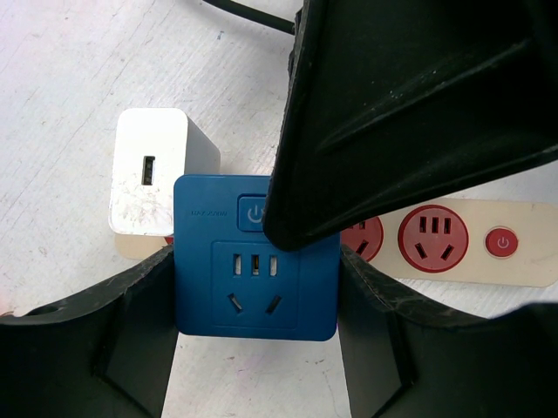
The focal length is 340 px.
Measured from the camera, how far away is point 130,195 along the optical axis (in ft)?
0.47

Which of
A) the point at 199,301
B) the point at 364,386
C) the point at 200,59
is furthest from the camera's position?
the point at 200,59

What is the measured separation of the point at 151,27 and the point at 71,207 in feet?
0.46

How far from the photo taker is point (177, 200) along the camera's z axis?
12.0cm

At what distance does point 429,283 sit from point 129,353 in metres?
0.18

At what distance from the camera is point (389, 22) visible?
7.4 cm

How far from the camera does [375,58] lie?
7.7cm

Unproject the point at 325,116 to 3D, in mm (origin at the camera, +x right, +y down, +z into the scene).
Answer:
(13, -24, 86)

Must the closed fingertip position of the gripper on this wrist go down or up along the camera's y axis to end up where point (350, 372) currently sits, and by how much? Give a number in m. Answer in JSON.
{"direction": "down", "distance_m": 0.040}

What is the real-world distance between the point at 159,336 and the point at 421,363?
8.5 cm

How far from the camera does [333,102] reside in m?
0.08

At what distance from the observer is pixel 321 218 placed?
101 mm

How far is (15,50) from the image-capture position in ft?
0.82

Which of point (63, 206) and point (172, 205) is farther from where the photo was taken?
point (63, 206)

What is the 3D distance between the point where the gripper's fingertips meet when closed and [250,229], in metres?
0.03

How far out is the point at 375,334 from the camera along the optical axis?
0.09 metres

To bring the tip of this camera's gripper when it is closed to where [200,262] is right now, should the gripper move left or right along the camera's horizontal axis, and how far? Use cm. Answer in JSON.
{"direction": "left", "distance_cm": 2.0}

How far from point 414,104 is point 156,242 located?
16.7cm

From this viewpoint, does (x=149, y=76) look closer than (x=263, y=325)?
No

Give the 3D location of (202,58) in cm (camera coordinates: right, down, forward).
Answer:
(-4.8, -10.6, 23.5)

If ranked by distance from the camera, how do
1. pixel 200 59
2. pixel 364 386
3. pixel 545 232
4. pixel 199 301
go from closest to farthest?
1. pixel 364 386
2. pixel 199 301
3. pixel 545 232
4. pixel 200 59

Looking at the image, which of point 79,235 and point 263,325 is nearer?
point 263,325

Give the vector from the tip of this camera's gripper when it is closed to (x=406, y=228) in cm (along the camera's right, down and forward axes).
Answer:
(7.9, -0.8, 3.8)

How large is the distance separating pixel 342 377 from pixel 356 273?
0.453ft

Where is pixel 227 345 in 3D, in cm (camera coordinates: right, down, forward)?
(-3.0, 8.8, 22.5)

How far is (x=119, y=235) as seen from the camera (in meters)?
0.23

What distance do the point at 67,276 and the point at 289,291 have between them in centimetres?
19.1
